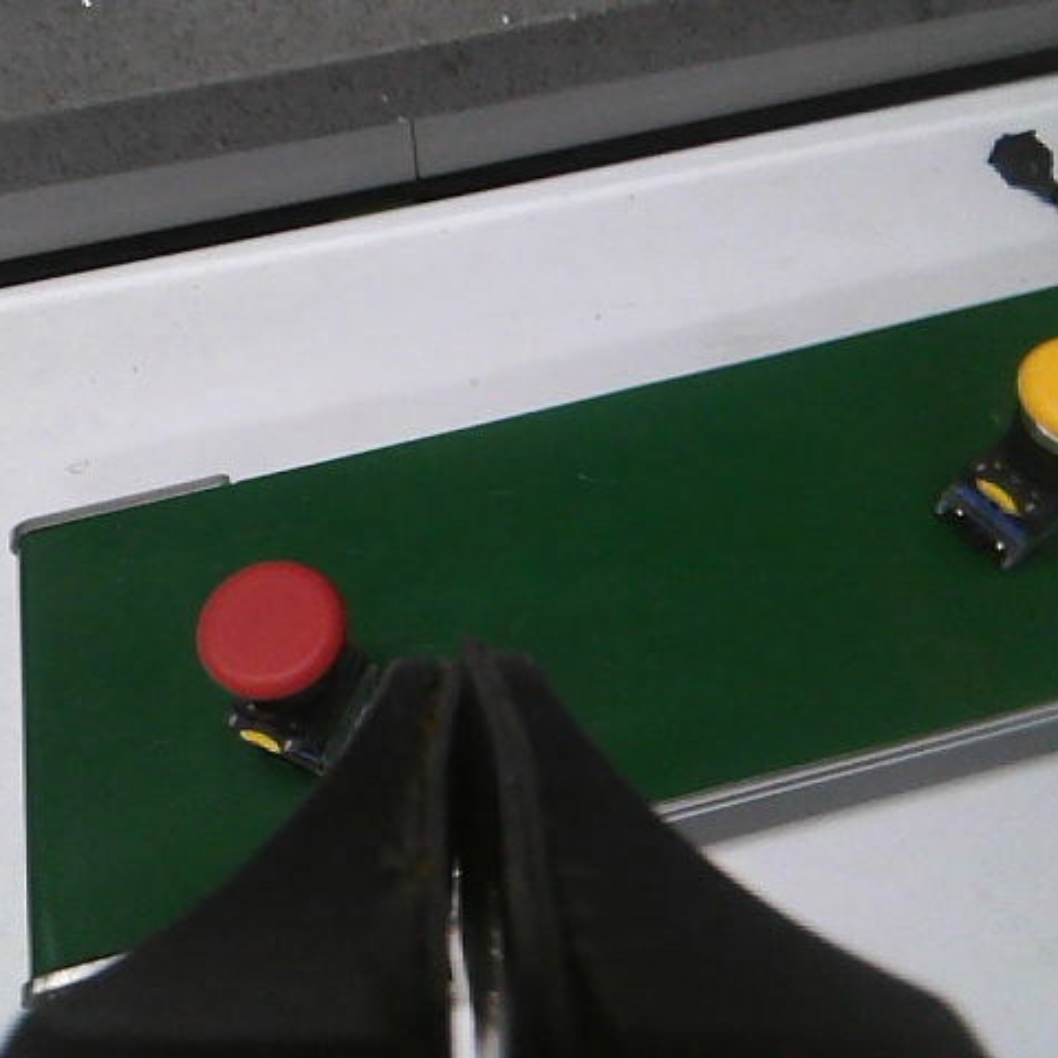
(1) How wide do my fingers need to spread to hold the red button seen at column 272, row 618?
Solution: 1.6 inches
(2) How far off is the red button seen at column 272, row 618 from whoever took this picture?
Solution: 12.0 inches
